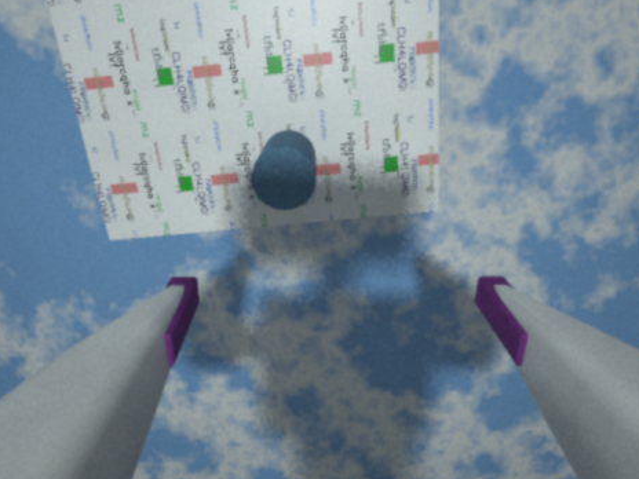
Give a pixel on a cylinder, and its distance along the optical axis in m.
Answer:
[285, 171], 0.209 m

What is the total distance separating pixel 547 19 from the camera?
0.853 feet

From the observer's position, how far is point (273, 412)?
1.173 ft

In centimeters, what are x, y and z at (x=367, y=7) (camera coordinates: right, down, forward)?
(2.4, -11.8, 23.2)

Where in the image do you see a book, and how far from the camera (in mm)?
[252, 79], 244 mm

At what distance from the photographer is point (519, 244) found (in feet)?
1.015

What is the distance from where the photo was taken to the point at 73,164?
11.22 inches

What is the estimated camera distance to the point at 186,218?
10.70 inches

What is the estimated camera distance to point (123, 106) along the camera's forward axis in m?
0.248

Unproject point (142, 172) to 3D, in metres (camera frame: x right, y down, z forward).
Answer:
(-0.102, -0.039, 0.261)

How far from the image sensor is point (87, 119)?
250 mm

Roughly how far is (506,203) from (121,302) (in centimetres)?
26.7

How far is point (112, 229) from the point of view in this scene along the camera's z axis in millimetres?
274
